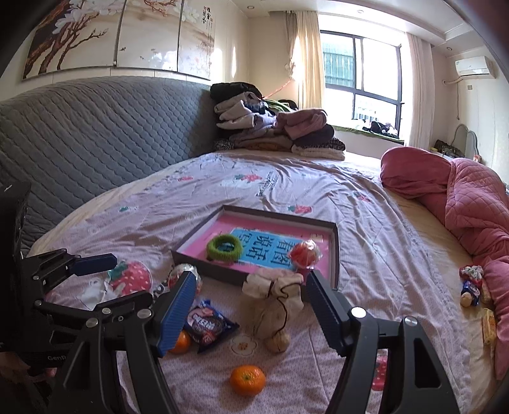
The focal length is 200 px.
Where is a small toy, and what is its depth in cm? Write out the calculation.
Position in the image: (304, 255)
Edges: (296, 244), (315, 264)
Size in pixels = √((315 − 296)² + (264 − 244)²) = 28 px
Actual size ≈ 4.6 cm
Depth = focal length × actual size / size in pixels = 200 × 4.6 / 28 = 32.9 cm
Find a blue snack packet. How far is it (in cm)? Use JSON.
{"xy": [207, 325], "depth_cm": 22.4}
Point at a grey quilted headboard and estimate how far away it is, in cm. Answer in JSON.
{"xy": [136, 135], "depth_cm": 78.8}
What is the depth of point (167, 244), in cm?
41.4
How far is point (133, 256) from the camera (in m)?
0.361
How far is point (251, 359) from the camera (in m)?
0.205
